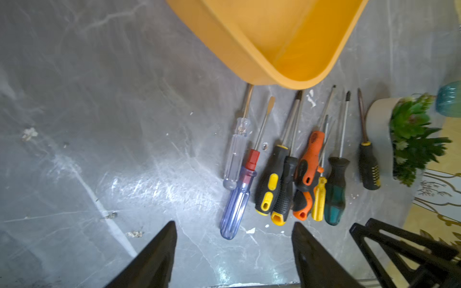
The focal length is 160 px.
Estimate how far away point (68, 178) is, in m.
0.13
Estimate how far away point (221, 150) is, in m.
0.18
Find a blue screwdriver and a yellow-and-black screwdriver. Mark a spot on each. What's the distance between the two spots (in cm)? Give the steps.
Blue screwdriver: pixel (237, 202), depth ≈ 18.8 cm
Yellow-and-black screwdriver: pixel (368, 168), depth ≈ 30.9 cm
Offset in the image plane ≈ 25.7 cm
Depth offset = 30.9 - 18.8 = 12.1 cm
Straight-line distance = sqrt(offset in the image plane^2 + depth offset^2) = sqrt(25.7^2 + 12.1^2) = 28.4 cm
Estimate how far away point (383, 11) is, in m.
0.28
